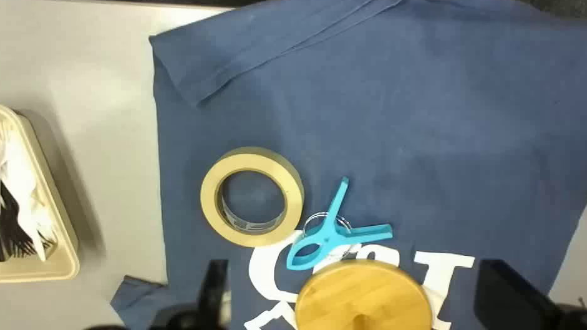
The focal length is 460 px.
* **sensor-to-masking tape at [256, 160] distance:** 0.478 meters.
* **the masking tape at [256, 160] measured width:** 0.116 meters.
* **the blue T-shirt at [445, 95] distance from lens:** 0.436 meters.
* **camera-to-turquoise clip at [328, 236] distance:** 0.501 meters.
